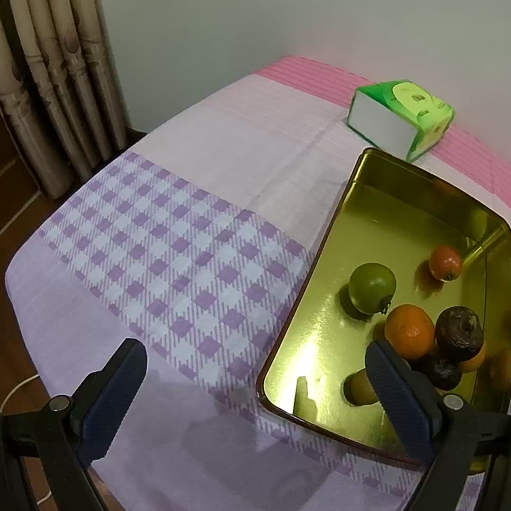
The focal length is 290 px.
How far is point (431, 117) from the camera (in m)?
0.27
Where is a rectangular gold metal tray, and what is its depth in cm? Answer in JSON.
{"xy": [396, 211], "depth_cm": 26.5}
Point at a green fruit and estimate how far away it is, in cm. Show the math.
Pixel: (372, 283)
Edges: (362, 312), (380, 263)
Apparent span = √((380 − 362)² + (312 − 263)²) = 52 px
Actual span ≈ 3.7 cm
Distance = focal length × actual span ÷ apparent span = 290 × 3.7 ÷ 52 = 20.6 cm
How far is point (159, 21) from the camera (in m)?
0.54
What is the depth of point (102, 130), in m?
0.89
